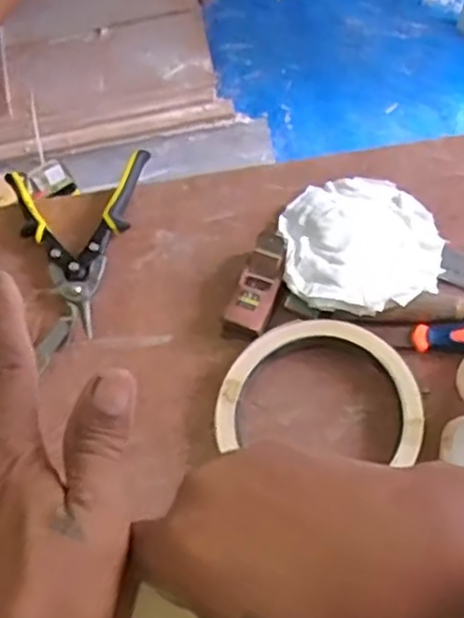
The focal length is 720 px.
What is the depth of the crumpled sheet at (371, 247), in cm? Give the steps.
Endpoints: (282, 240), (445, 241)
Physical size: about 16.8 cm
Size in pixels = sqrt((445 - 282)^2 + (241 - 240)^2) = 163 px
Distance = focal length * physical size / size in pixels = 720 * 16.8 / 163 = 74.2 cm
